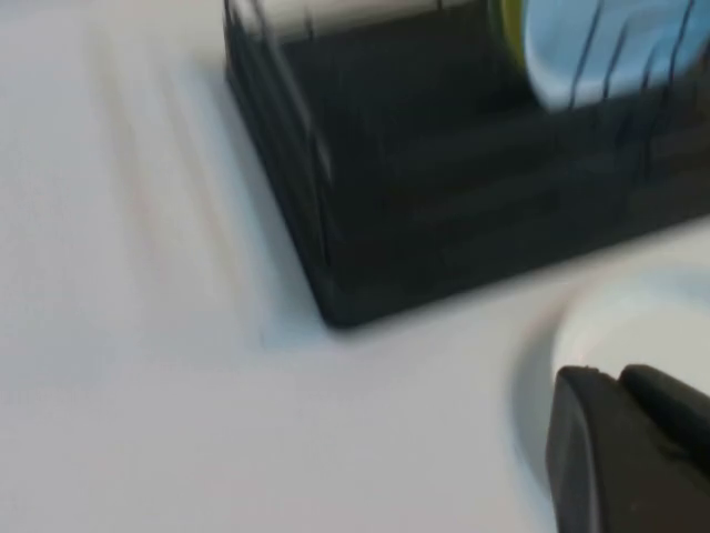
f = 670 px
- The point at (121,228) is how far from the camera?
[A] 12.3 cm
[B] 51.4 cm
[C] 25.2 cm
- [B] 51.4 cm
- Please tell me the depth of the point at (607,279) as seen from the camera.
[A] 155.3 cm
[B] 44.2 cm
[C] 102.1 cm
[D] 67.2 cm
- [B] 44.2 cm
- please estimate depth for the point at (125,232)
[A] 51.2 cm
[B] 34.9 cm
- [A] 51.2 cm
- How far does the point at (58,18) sit from the point at (607,279)?
[A] 112.2 cm
[B] 208.7 cm
[C] 60.4 cm
[D] 387.9 cm
- [C] 60.4 cm
- Is it the point at (569,508) or the point at (58,18) that's farther from the camera?
[A] the point at (569,508)
[B] the point at (58,18)
- [B] the point at (58,18)
